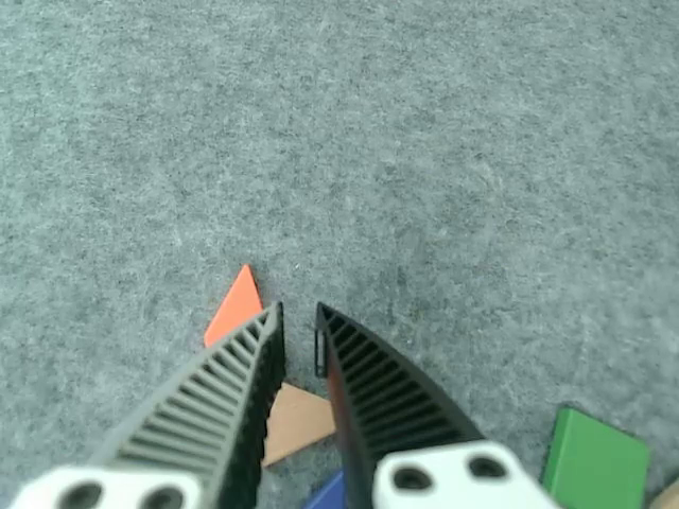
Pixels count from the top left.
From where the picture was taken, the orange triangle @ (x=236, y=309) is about 0.188 m away.
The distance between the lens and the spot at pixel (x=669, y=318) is 0.222 m.
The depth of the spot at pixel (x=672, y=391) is 0.209 m.
